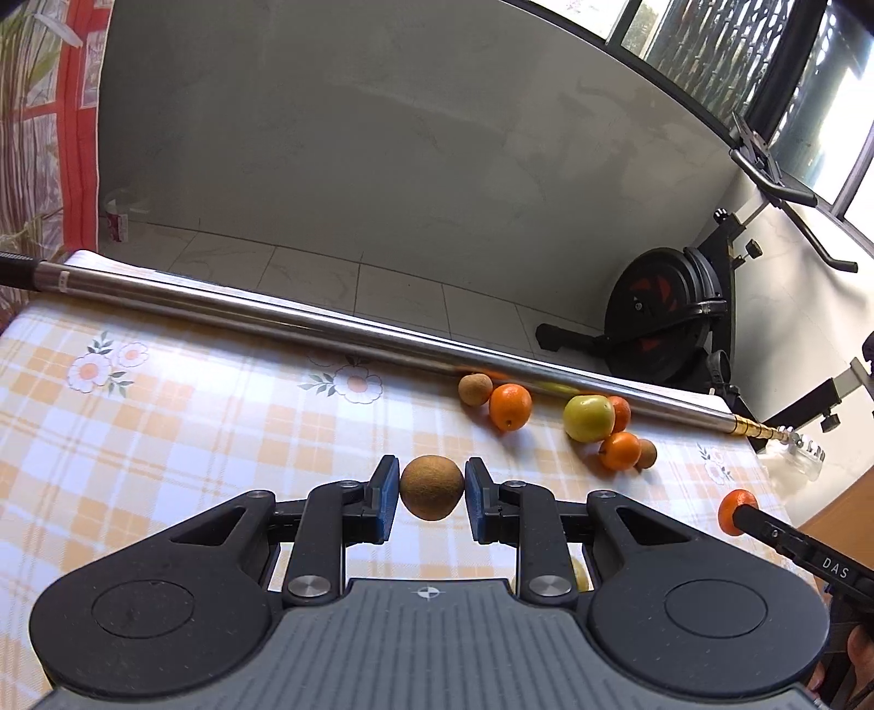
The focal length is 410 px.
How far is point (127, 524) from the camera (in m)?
0.171
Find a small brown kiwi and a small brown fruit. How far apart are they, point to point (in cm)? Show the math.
Small brown kiwi: pixel (432, 481), depth ≈ 12.7 cm
Small brown fruit: pixel (648, 449), depth ≈ 34.7 cm
Gap in the image plane ≈ 21.2 cm
Depth gap = 34.7 - 12.7 = 22.0 cm
Total distance = sqrt(gap in the image plane^2 + depth gap^2) = sqrt(21.2^2 + 22.0^2) = 30.6 cm
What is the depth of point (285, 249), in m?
1.277
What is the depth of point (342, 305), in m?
1.173
